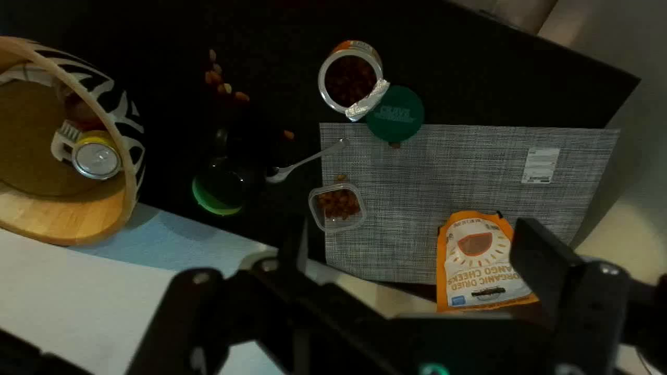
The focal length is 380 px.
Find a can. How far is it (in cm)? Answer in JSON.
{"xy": [96, 157], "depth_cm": 49.0}
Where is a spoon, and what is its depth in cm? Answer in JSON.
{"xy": [283, 171], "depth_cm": 64.8}
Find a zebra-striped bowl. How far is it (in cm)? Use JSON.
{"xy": [63, 209], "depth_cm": 60.8}
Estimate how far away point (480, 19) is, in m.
0.498
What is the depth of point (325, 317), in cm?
8.6
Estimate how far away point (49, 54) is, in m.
0.448
